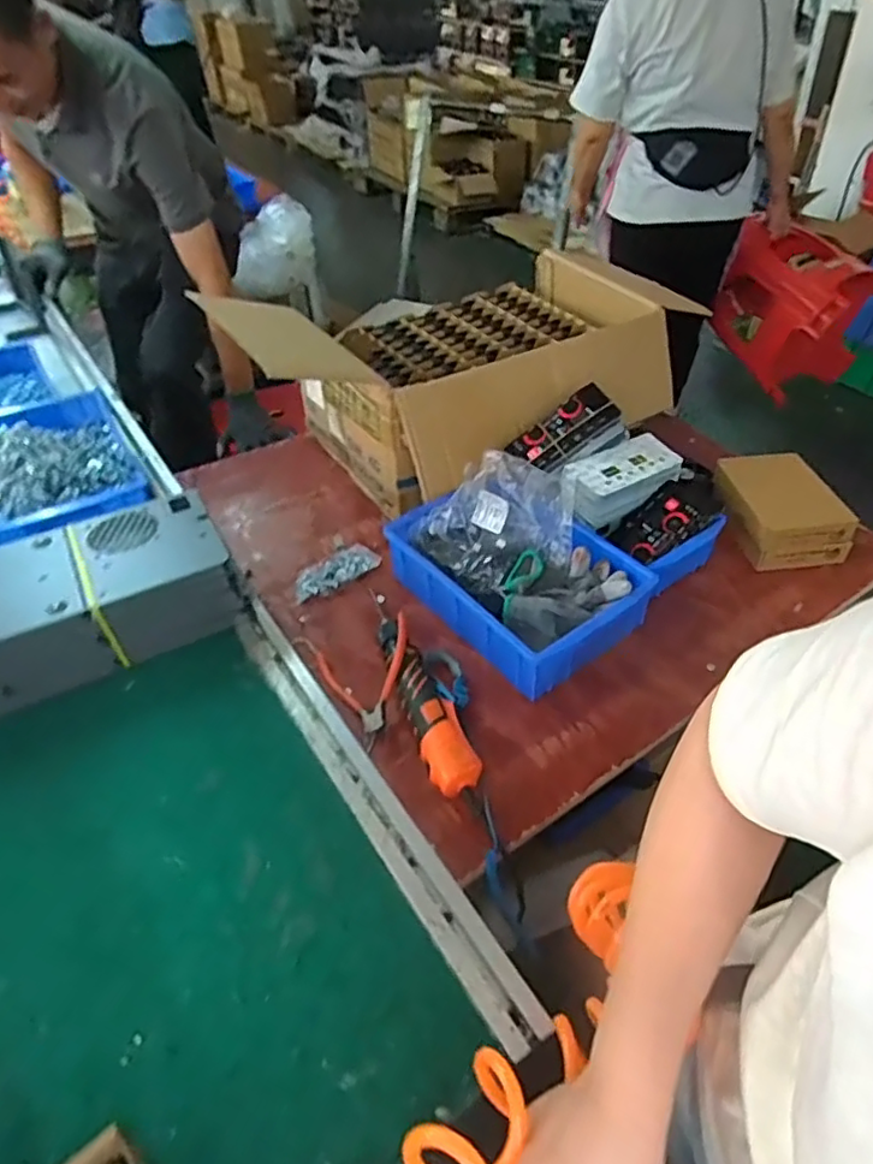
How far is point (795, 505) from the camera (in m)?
0.931
